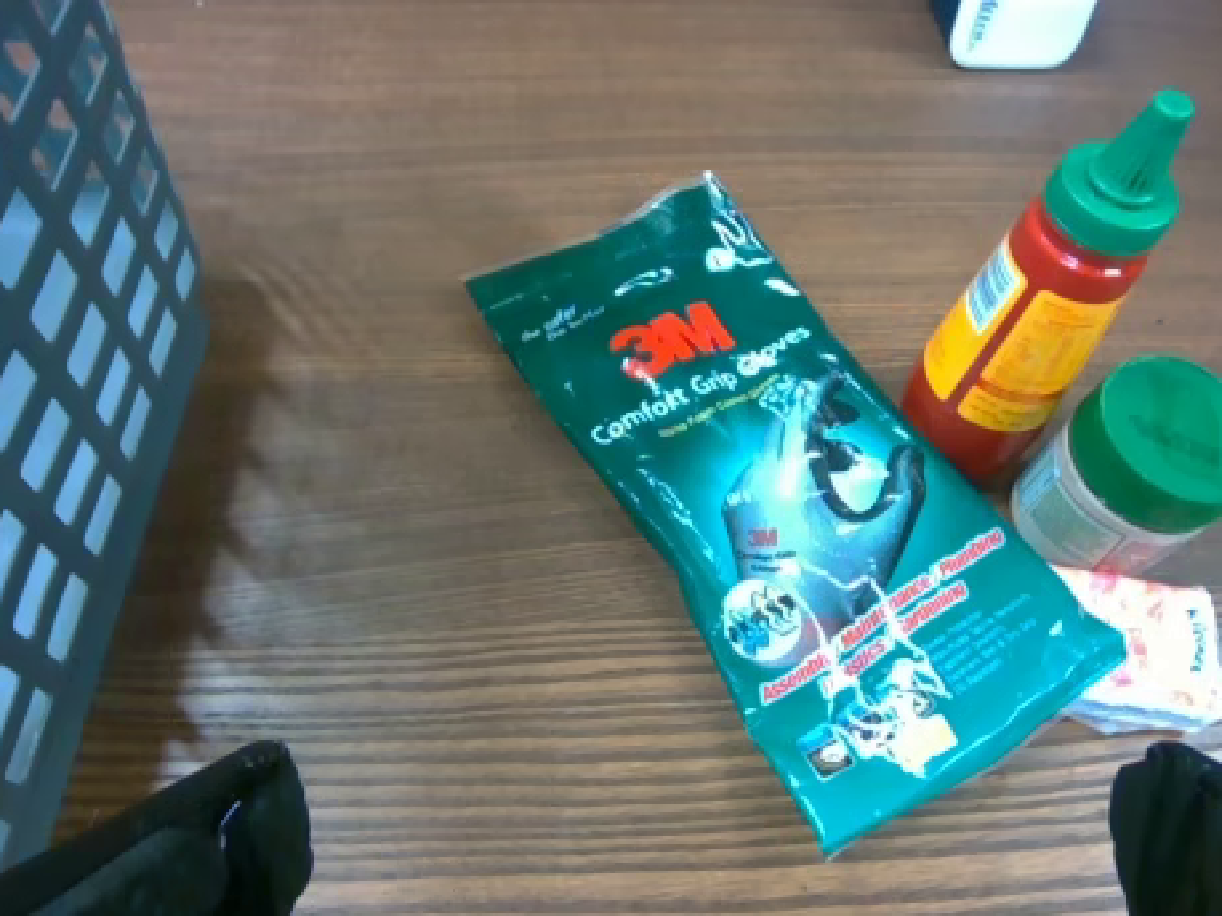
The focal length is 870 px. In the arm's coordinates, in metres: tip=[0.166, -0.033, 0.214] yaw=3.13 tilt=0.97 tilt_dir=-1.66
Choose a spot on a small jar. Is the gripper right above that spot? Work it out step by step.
Small jar: pixel (1156, 456)
Going straight down, the gripper lands at: (641, 907)
Gap right in the picture ≈ 0.173 m
Gap up in the picture ≈ 0.144 m
Picture right, in the arm's axes = (cos(yaw), sin(yaw)) = (cos(3.13), sin(3.13)) = (-1.000, 0.012)
Picture up, in the arm's axes = (-sin(yaw), cos(yaw)) = (-0.012, -1.000)
Move = gap right * picture right + gap up * picture up = 0.173 * (-1.000, 0.012) + 0.144 * (-0.012, -1.000) = (-0.175, -0.142) m
Goal = tip + move = (0.166, -0.033) + (-0.175, -0.142) = (-0.009, -0.175) m
Length of the move = sqrt((-0.175)^2 + (-0.142)^2) = 0.225 m
Lined up (within 0.02 m)? 0.225 >= 0.02, so no
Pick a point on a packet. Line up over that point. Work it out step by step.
Packet: pixel (901, 637)
Going straight down, the gripper lands at: (641, 907)
Gap right in the picture ≈ 0.091 m
Gap up in the picture ≈ 0.091 m
Picture right, in the arm's axes = (cos(yaw), sin(yaw)) = (cos(3.13), sin(3.13)) = (-1.000, 0.012)
Picture up, in the arm's axes = (-sin(yaw), cos(yaw)) = (-0.012, -1.000)
Move = gap right * picture right + gap up * picture up = 0.091 * (-1.000, 0.012) + 0.091 * (-0.012, -1.000) = (-0.092, -0.090) m
Goal = tip + move = (0.166, -0.033) + (-0.092, -0.090) = (0.074, -0.123) m
Length of the move = sqrt((-0.092)^2 + (-0.090)^2) = 0.129 m
Lined up already (within 0.02 m)? 0.129 >= 0.02, so no
